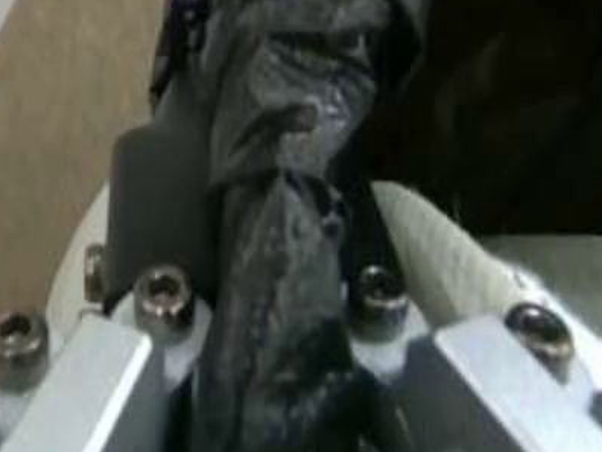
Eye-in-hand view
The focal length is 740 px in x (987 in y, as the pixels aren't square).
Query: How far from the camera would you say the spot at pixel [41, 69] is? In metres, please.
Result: 0.545m
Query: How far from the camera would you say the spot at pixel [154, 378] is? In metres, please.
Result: 0.090m
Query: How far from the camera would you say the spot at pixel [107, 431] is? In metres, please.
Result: 0.077m
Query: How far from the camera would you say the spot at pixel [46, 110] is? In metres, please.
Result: 0.537m
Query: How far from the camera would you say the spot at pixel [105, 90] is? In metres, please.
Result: 0.569m
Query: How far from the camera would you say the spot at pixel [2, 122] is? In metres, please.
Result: 0.517m
